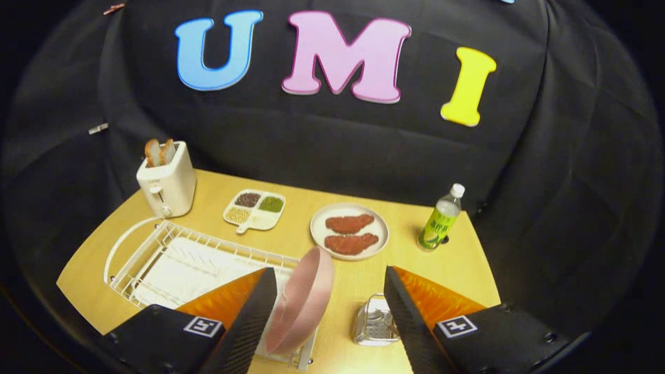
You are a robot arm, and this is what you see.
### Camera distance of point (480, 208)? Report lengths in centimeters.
around 88.2 cm

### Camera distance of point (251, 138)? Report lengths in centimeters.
around 71.0 cm

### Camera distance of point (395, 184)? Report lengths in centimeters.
around 79.3 cm

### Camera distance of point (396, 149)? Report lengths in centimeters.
around 71.3 cm

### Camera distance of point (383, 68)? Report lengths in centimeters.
around 55.8 cm

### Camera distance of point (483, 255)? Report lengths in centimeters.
around 50.5 cm

